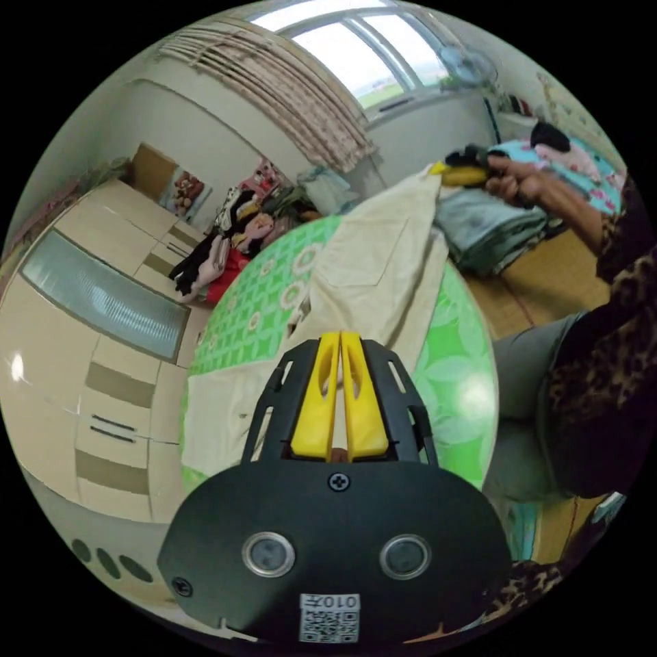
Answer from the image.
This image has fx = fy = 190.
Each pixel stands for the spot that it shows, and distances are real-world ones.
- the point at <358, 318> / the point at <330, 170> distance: 190 cm
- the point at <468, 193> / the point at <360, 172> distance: 158 cm
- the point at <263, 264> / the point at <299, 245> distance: 23 cm
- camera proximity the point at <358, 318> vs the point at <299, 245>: the point at <358, 318>
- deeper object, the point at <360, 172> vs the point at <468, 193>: the point at <360, 172>
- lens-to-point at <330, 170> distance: 144 cm
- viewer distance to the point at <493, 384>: 20 cm
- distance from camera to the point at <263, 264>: 80 cm
